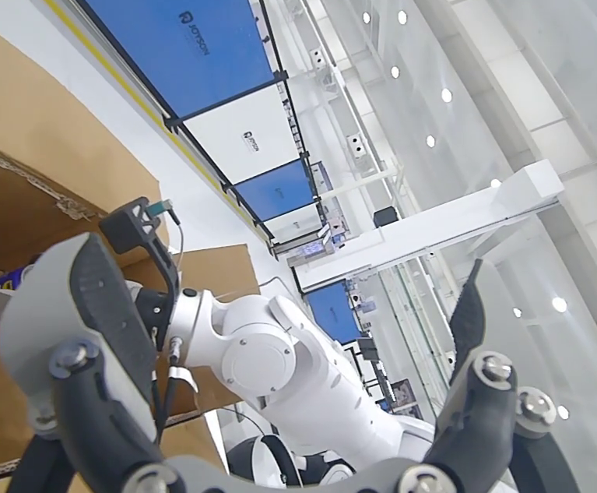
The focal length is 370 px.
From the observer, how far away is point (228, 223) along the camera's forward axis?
168.29 inches

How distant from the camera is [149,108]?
2948mm

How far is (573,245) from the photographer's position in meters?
4.93

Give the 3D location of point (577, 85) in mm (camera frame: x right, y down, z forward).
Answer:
(3485, -2019, 4547)

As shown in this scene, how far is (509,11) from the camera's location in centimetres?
496.8

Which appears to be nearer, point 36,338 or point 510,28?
point 36,338

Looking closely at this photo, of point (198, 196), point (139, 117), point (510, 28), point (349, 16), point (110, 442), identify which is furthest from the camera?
point (349, 16)

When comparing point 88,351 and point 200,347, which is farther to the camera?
point 200,347

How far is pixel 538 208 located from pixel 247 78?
13.894 ft

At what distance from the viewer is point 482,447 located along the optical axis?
0.06 metres

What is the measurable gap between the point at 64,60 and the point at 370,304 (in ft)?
21.16

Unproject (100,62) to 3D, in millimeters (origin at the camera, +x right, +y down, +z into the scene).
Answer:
(-1291, -1200, 2343)

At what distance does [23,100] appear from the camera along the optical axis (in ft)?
1.05

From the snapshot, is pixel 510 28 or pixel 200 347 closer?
pixel 200 347

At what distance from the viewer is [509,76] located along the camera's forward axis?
498.1 centimetres

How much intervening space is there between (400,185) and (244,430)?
229.05 inches

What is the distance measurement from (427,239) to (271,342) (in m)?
5.89

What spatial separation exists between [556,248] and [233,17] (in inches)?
199.88

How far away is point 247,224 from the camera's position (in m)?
5.15

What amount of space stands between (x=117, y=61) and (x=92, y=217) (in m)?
2.76

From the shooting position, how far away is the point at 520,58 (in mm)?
5010

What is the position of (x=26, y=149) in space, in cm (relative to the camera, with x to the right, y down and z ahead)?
(-23.7, -8.5, 31.0)

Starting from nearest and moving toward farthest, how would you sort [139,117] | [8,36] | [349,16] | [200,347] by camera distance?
1. [200,347]
2. [8,36]
3. [139,117]
4. [349,16]
